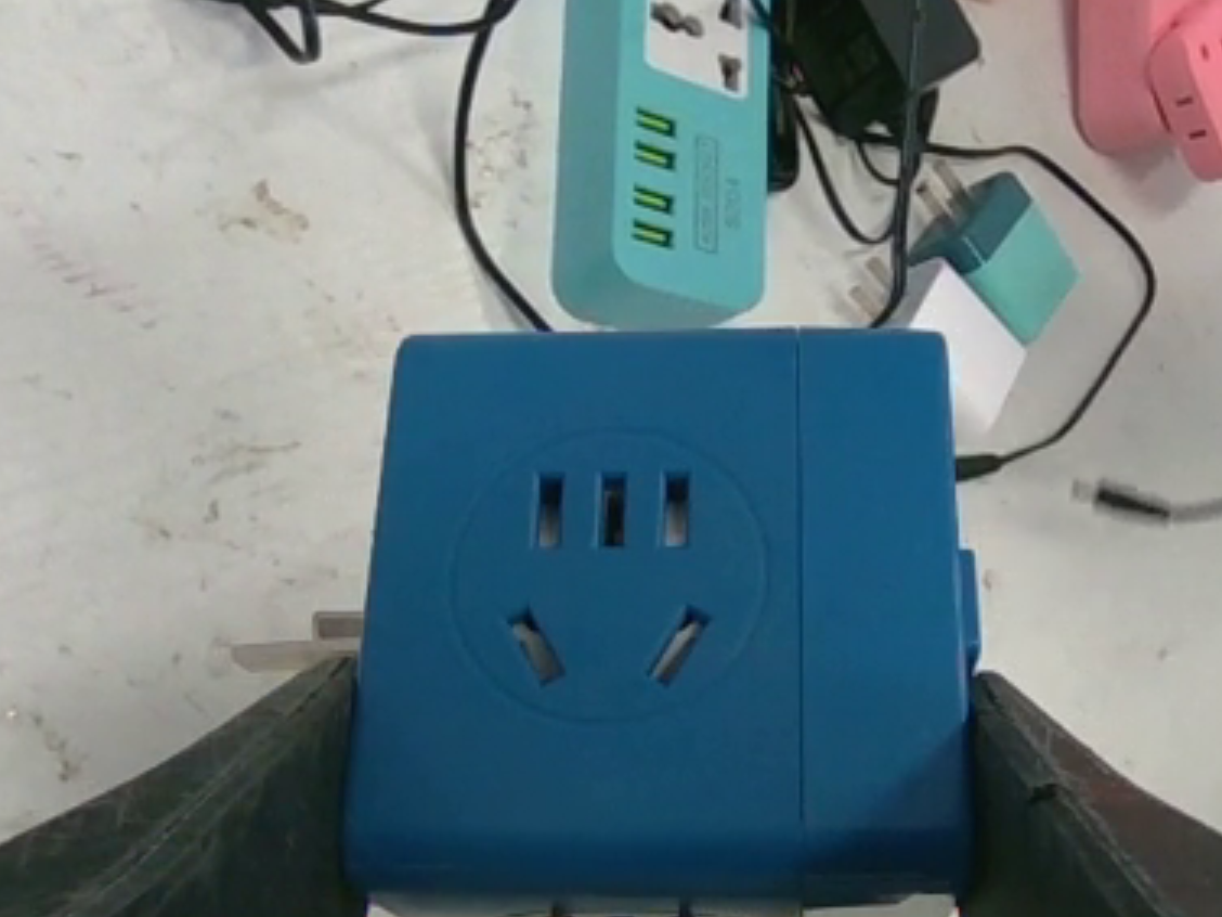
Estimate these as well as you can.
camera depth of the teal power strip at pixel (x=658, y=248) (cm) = 36.4
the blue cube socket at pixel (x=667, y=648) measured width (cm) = 5.8
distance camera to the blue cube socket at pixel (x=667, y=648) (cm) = 13.3
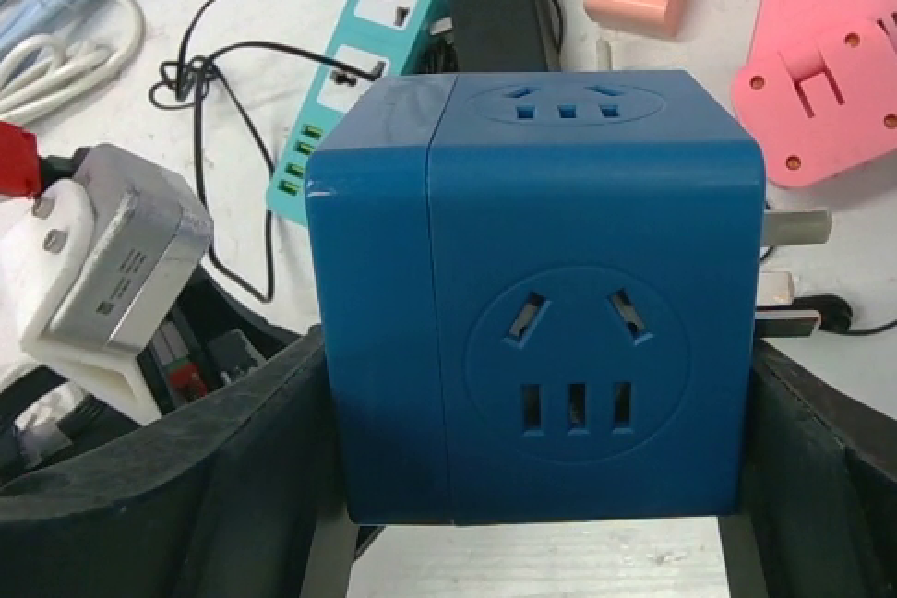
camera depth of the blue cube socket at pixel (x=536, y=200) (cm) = 10.1
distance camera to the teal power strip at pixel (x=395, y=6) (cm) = 41.1
